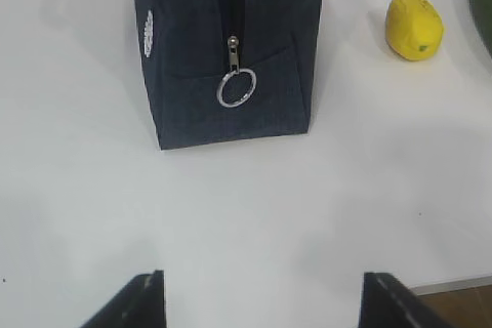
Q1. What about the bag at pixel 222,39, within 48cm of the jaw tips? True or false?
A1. True

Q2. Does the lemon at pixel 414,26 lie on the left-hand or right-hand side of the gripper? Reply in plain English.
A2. Horizontally, the lemon at pixel 414,26 is offset from the gripper to the right.

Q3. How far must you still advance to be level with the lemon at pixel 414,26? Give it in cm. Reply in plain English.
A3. The forward distance from the fingertips along the tool axis to the lemon at pixel 414,26 is 38.5cm.

